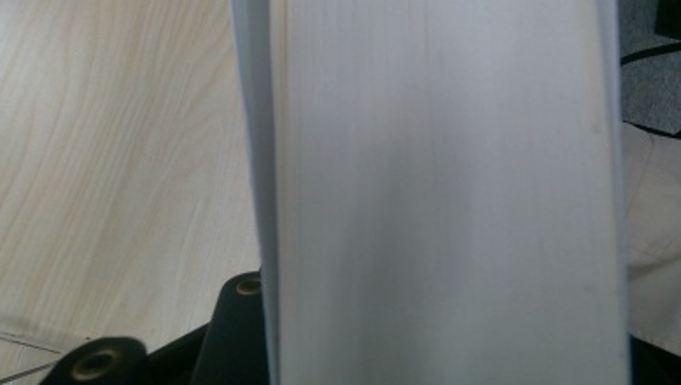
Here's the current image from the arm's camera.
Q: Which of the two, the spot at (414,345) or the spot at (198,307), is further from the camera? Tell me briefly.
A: The spot at (198,307) is the farther one.
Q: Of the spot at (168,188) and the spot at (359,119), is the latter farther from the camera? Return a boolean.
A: false
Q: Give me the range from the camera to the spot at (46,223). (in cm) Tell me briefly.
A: Around 27.9cm.
